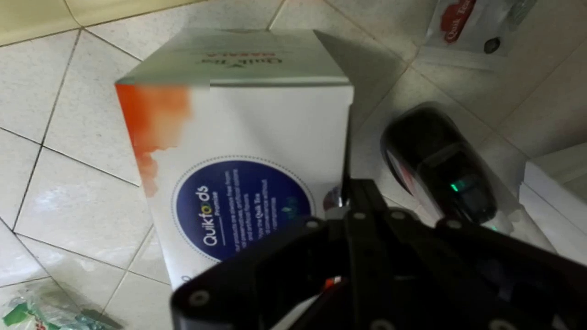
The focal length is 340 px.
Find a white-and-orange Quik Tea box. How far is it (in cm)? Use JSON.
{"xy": [238, 151], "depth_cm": 14.0}
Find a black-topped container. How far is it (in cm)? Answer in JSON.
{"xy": [435, 155], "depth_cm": 22.5}
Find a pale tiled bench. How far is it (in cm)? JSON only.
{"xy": [91, 197], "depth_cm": 30.8}
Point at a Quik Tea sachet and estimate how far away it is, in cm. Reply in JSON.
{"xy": [466, 35], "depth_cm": 25.5}
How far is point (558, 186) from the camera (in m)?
0.270
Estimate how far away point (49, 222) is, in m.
0.318
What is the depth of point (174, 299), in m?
0.083
